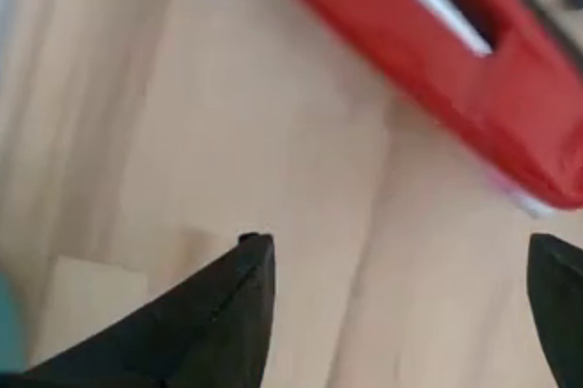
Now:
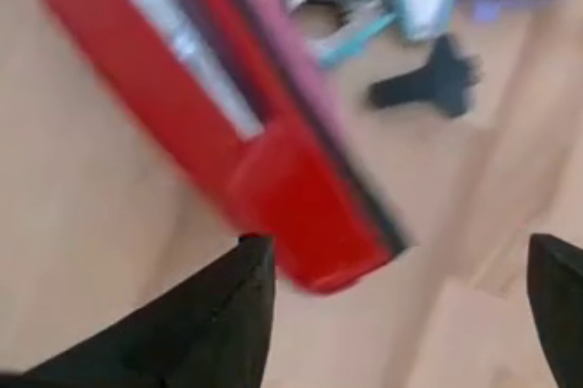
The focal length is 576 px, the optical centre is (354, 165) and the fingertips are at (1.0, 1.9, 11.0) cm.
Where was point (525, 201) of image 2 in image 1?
out of view
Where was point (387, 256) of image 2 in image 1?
out of view
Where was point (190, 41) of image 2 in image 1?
out of view
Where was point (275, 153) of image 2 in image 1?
[512, 70]
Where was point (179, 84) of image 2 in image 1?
[404, 8]
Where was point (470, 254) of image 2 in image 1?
out of view
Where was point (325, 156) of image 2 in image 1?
[572, 66]
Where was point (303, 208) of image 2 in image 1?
[552, 124]
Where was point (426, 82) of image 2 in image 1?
out of view
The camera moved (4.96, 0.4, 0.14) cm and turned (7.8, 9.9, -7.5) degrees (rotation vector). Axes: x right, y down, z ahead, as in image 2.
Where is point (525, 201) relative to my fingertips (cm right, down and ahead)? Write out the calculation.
In image 1: out of view, so can't triangulate
Depth ≈ 31.1 cm
Right of the camera = (x - centre x) × depth / focal length = (525 - 354) × 31.1 / 576 = 9.2 cm
Down from the camera = (y - centre y) × depth / focal length = (201 - 165) × 31.1 / 576 = 1.9 cm
From the fingertips = (right, down, depth) - fingertips = (9.2, 1.9, 31.1) - (1.0, 1.9, 11.0) = (8.2, 0.0, 20.1) cm
Between the fingers? no
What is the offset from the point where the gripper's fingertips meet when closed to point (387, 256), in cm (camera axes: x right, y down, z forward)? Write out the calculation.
In image 1: out of view, so can't triangulate
Depth ≈ 20.2 cm
Right of the camera = (x - centre x) × depth / focal length = (387 - 354) × 20.2 / 576 = 1.2 cm
Down from the camera = (y - centre y) × depth / focal length = (256 - 165) × 20.2 / 576 = 3.2 cm
From the fingertips = (right, down, depth) - fingertips = (1.2, 3.2, 20.2) - (1.0, 1.9, 11.0) = (0.2, 1.3, 9.2) cm
Between the fingers? no
